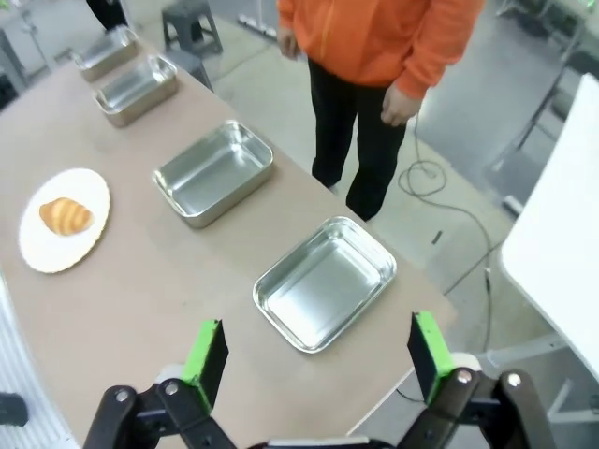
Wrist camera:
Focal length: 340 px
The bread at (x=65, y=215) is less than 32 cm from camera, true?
No.
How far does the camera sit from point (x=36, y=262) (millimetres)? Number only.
485
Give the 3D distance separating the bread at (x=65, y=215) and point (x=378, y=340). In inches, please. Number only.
22.4
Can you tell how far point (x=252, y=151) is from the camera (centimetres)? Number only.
59.3
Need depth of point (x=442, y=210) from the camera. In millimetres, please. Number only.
1604
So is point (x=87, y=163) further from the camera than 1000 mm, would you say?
No.
